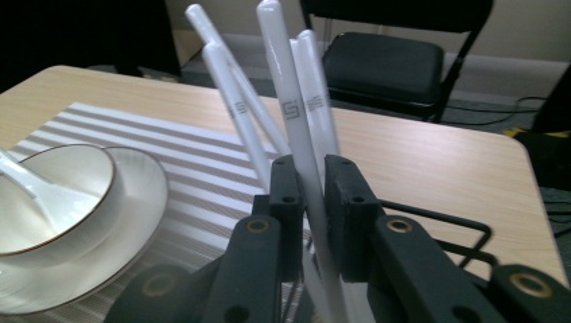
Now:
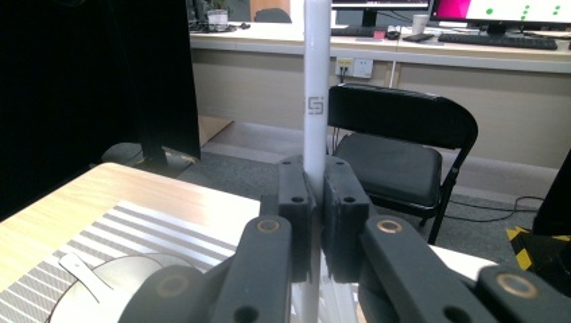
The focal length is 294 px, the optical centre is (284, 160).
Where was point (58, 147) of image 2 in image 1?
[17, 70]
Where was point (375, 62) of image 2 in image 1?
out of view
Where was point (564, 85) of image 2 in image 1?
out of view
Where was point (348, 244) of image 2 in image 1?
on the gripper
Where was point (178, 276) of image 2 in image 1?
on the gripper
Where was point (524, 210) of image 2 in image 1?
[524, 111]
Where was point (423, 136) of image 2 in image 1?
[426, 19]
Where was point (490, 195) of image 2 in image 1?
[490, 99]
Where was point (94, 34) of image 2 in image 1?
out of view
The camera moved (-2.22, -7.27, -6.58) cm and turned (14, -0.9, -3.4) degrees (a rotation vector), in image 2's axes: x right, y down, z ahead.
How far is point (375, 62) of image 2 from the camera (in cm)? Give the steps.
In image 1: out of view, so can't triangulate
Depth by eye ≈ 134.2 cm
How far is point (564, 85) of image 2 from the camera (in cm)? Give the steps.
In image 1: out of view, so can't triangulate
Depth by eye ≈ 115.4 cm
